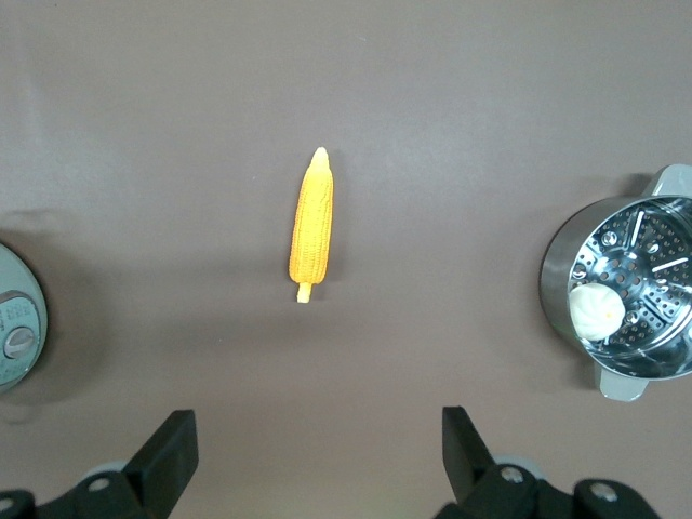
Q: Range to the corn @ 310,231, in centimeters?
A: 54.6 cm.
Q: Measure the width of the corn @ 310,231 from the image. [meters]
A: 0.045 m.
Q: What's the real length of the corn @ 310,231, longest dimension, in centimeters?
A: 20.8 cm.
